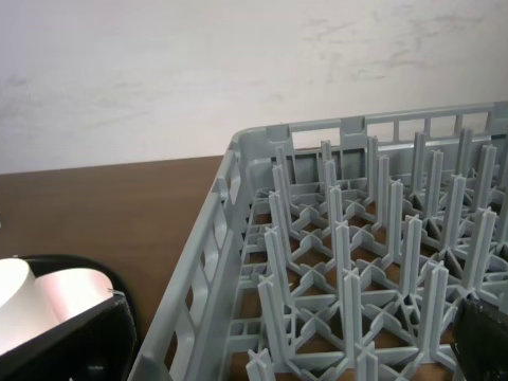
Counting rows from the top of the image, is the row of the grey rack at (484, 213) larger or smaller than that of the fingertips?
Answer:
smaller
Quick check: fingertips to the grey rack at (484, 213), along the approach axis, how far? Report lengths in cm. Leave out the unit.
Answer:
14.9
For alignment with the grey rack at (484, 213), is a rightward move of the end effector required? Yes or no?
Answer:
yes
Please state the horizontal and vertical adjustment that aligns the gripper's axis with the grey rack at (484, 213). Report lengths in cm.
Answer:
13.7 right, 4.8 down
